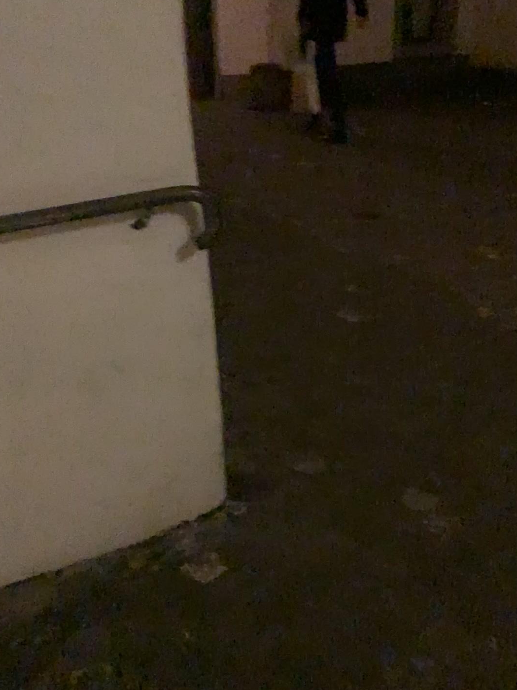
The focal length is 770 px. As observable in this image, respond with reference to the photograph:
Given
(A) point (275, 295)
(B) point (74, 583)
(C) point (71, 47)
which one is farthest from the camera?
(A) point (275, 295)

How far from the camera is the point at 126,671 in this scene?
1.62 m

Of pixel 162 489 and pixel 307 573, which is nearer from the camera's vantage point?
pixel 307 573

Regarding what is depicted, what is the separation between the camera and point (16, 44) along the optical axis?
1.45m

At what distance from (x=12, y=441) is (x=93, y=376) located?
233 millimetres

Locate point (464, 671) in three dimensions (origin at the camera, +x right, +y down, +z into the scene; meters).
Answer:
(0.42, 0.66, 1.54)

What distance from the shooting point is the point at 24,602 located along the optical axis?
1.83 metres

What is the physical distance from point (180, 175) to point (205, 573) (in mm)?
931

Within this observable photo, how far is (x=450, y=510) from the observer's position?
6.57 feet

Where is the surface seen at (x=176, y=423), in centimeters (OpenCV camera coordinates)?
(-20, 19, 191)

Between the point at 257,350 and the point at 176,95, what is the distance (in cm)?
142

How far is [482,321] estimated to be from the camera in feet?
10.3

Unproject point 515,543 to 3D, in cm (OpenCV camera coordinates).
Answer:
(63, 49, 187)

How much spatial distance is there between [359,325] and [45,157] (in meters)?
1.81

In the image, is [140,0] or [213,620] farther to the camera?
[213,620]

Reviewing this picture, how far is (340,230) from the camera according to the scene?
4.35 m

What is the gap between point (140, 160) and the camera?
1.62 meters

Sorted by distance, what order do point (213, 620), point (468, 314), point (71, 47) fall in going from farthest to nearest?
point (468, 314), point (213, 620), point (71, 47)

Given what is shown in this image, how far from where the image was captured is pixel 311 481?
7.05 feet

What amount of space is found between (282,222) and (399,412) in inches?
88.8

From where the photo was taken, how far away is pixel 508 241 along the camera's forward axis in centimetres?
412

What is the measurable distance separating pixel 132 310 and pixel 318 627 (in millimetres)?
811
